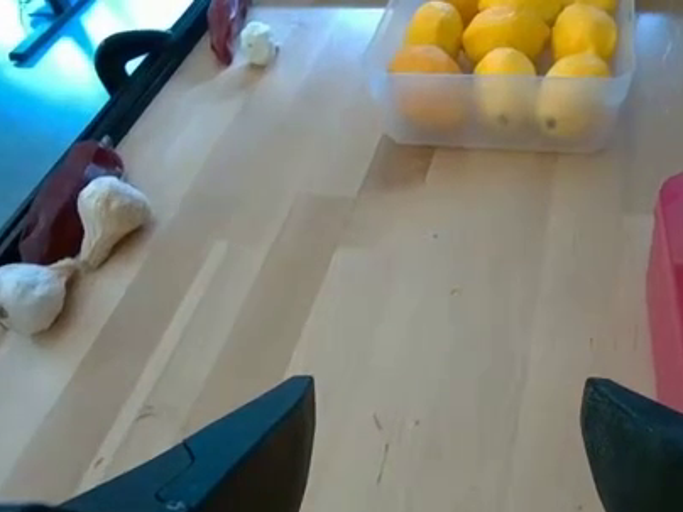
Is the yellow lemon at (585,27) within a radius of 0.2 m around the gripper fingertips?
no
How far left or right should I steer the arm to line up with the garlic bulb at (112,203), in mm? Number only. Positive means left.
+217
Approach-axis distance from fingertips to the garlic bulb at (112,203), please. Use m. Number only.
0.29
